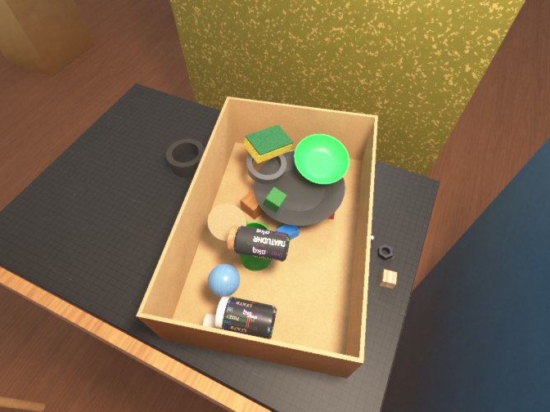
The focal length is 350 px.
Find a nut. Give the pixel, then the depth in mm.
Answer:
[387,250], 877 mm

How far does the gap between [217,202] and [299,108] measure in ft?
1.10

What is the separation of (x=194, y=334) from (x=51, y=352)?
1172 millimetres

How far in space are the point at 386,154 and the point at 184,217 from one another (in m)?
0.94

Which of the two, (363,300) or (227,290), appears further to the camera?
(227,290)

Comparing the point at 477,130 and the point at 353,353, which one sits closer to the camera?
the point at 353,353

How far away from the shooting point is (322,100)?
4.401 feet

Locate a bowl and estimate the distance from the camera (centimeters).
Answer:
(322,158), 93.8 centimeters

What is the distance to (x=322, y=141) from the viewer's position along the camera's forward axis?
938 millimetres

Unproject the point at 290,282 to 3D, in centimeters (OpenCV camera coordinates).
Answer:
(3.8, 18.1, 83.7)

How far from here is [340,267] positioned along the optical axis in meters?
0.86

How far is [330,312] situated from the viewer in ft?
2.61

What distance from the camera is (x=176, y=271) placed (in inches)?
30.31

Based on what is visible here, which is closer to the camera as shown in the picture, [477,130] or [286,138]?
[286,138]

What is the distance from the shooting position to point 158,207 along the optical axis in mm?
962

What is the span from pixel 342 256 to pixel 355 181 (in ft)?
0.79

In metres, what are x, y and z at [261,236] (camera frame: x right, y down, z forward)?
(-0.028, 0.063, 0.725)

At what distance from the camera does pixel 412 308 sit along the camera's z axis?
1.45 m

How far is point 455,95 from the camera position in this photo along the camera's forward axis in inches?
43.32

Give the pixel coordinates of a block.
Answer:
(250, 205)
